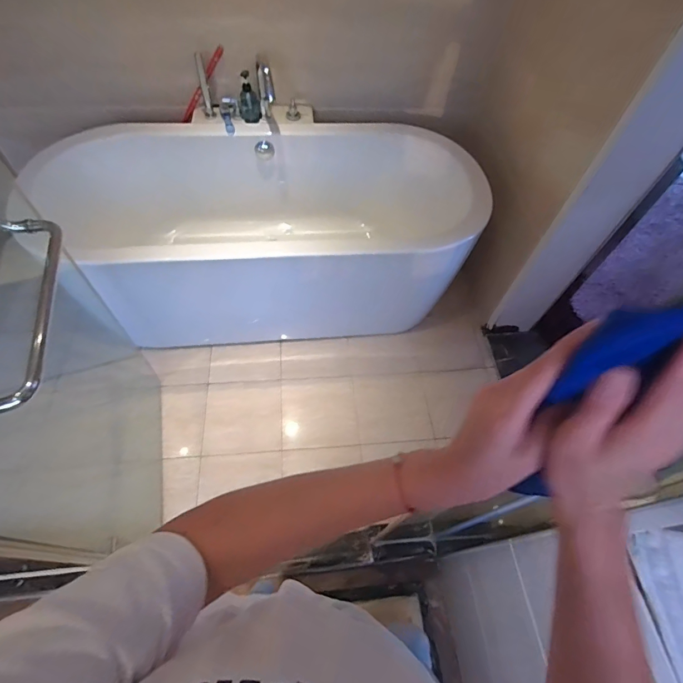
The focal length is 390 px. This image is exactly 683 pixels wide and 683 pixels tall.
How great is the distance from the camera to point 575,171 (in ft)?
4.218

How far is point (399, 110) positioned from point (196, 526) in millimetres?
1773

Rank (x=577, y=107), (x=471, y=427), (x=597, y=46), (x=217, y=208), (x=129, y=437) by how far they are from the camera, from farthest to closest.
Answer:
1. (x=217, y=208)
2. (x=129, y=437)
3. (x=577, y=107)
4. (x=597, y=46)
5. (x=471, y=427)

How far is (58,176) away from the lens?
131.4cm

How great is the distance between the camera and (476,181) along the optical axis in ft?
4.510

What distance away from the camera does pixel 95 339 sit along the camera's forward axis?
1.611 m

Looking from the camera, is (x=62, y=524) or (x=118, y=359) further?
(x=118, y=359)

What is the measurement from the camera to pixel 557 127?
4.231 ft

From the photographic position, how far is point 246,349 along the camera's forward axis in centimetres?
166.5

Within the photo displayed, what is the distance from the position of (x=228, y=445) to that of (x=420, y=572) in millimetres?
786

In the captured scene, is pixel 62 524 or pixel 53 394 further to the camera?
pixel 53 394

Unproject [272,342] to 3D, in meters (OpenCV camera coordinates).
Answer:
(-0.296, 0.006, 1.684)

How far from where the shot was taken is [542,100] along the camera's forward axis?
131.9 centimetres

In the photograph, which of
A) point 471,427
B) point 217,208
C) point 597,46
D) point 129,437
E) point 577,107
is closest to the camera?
point 471,427

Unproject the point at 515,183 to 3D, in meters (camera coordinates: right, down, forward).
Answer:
(0.672, -0.610, 1.515)

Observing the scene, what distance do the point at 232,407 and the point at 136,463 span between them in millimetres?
379

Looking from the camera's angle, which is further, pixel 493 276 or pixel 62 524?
pixel 493 276

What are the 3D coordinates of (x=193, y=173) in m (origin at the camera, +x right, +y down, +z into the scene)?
(-0.576, -0.652, 1.529)

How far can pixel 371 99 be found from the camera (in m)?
1.603

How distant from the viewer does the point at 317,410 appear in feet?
5.160

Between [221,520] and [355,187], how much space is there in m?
1.517

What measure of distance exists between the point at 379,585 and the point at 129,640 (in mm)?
1199

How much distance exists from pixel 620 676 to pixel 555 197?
4.724 feet
